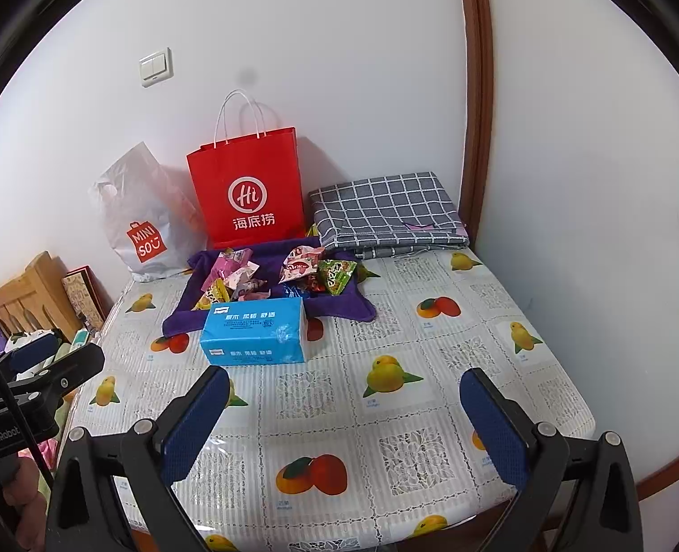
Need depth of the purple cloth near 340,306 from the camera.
About 453 millimeters.
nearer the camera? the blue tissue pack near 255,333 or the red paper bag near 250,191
The blue tissue pack.
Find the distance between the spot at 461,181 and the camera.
About 719 millimeters.
